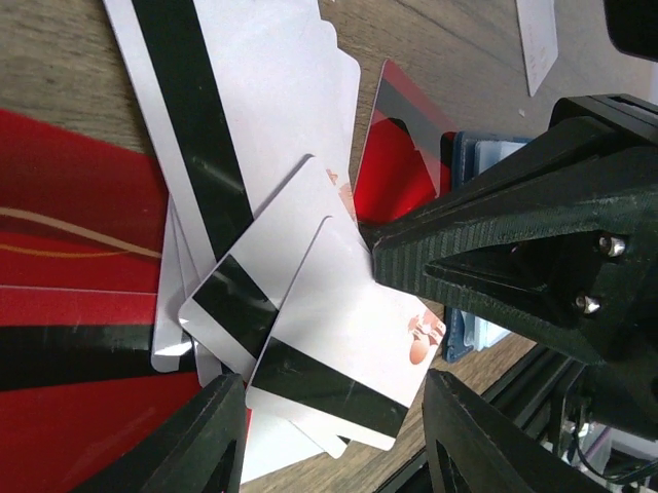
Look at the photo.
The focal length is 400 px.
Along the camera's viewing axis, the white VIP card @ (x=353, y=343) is 13cm out.
